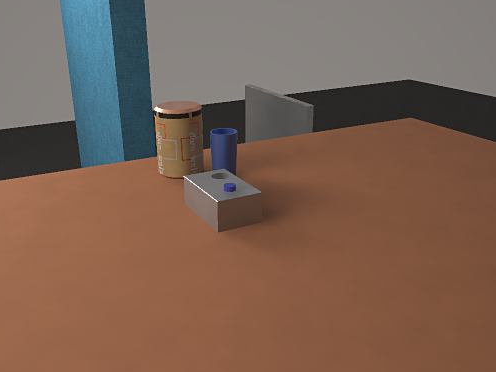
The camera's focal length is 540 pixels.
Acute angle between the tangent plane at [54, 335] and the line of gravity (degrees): 90 deg
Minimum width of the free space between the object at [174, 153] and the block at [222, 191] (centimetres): 9cm
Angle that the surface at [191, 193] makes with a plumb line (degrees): 0 deg
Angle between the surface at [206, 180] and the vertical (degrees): 89 deg
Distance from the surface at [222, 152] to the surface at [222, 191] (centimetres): 16cm
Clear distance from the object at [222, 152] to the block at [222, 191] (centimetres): 7cm
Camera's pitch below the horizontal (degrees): 21 deg
